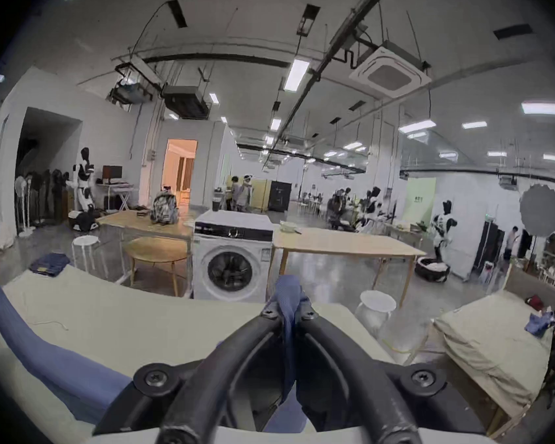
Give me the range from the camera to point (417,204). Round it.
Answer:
Approximately 3.88 meters
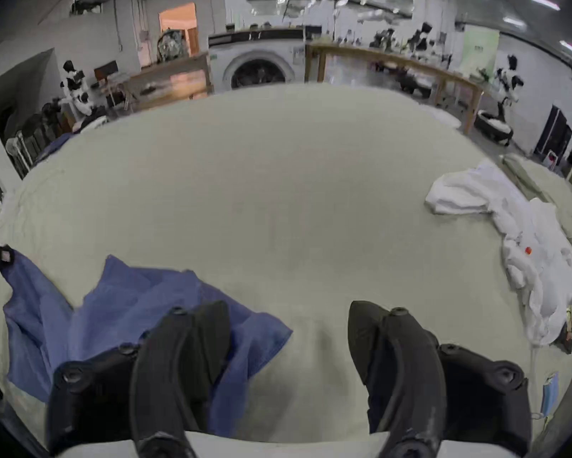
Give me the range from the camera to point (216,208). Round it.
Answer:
Approximately 0.25 meters
